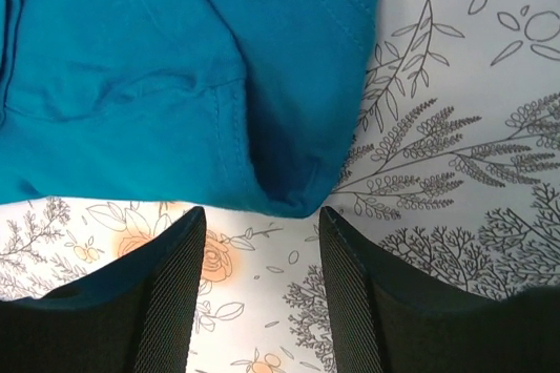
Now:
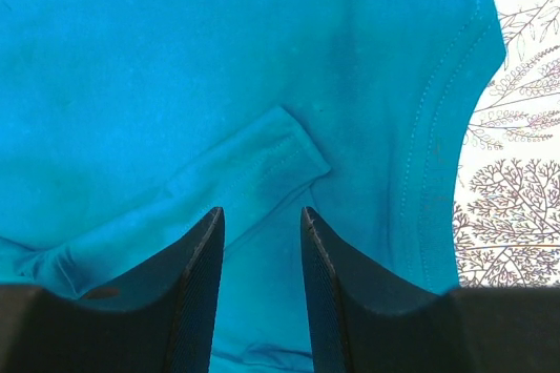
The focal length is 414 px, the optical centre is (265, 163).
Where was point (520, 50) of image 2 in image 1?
[392, 109]
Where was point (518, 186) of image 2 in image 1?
[428, 257]
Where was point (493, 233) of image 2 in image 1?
hidden
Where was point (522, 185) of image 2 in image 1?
[433, 256]
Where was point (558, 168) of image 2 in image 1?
[468, 237]
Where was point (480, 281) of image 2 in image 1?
hidden
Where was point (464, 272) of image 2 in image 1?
hidden
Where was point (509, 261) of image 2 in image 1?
hidden
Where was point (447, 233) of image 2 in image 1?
hidden
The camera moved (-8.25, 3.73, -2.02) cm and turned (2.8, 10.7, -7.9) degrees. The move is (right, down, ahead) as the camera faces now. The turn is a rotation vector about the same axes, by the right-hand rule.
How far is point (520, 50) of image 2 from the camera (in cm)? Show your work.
Match in image 1: (392, 109)
Lens distortion: small
Without the rotation = (392, 109) rotated by (-2.8, -10.7, 7.9) degrees = (315, 143)
Shift in x = 315 - 520 = -205 px
Pixels from centre = 315 - 265 = 50 px
Depth = (focal length * move right - pixels from centre * move ahead) / shift = (414 * (-8.25) - 50 * (-2.02)) / (-205) = (-3415.5 - (-101)) / (-205) = -3314.5 / (-205) = 16.2 cm
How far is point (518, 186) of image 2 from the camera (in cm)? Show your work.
Match in image 1: (428, 257)
Lens distortion: small
Without the rotation = (428, 257) rotated by (-2.8, -10.7, 7.9) degrees = (331, 289)
Shift in x = 331 - 518 = -187 px
Pixels from centre = 331 - 265 = 66 px
Depth = (focal length * move right - pixels from centre * move ahead) / shift = (414 * (-8.25) - 66 * (-2.02)) / (-187) = (-3415.5 - (-133.32)) / (-187) = -3282.18 / (-187) = 17.6 cm
